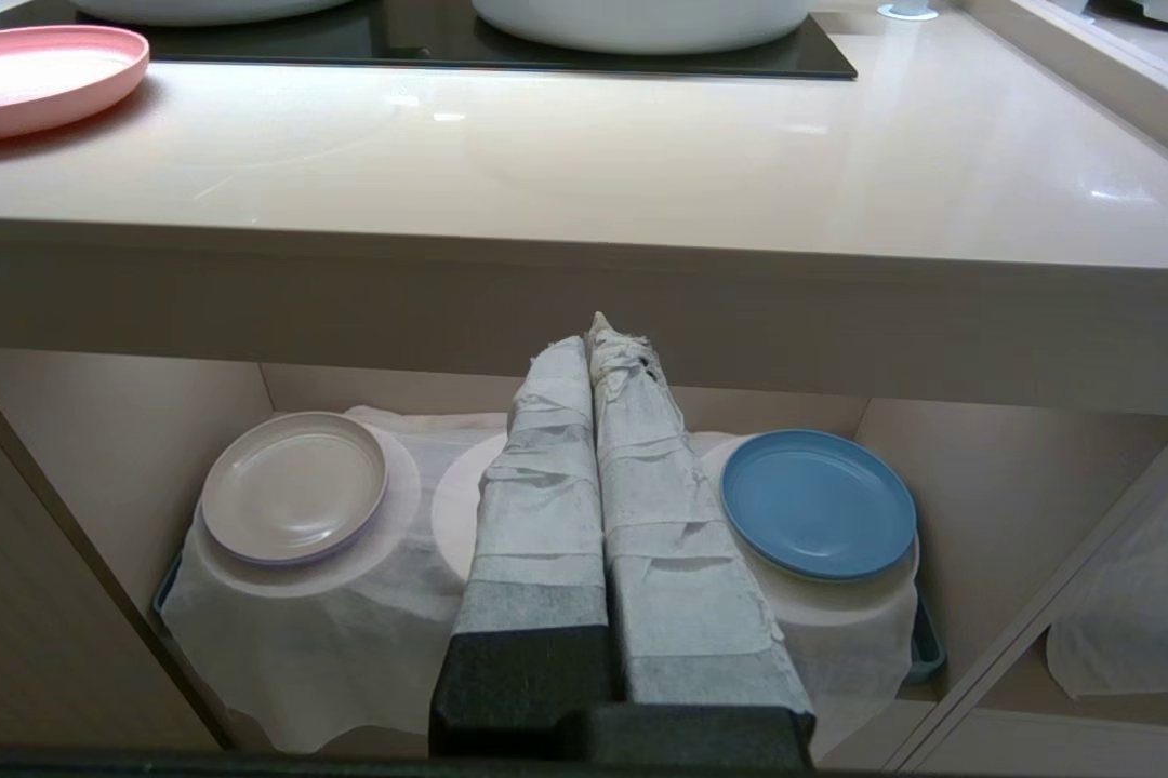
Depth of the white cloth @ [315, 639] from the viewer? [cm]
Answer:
67.4
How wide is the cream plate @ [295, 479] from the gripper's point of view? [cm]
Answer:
18.8
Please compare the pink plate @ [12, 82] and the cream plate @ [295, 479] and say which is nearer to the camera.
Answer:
pink plate
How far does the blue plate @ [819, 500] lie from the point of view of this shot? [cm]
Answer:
74.0
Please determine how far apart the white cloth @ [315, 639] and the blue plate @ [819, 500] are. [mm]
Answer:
532
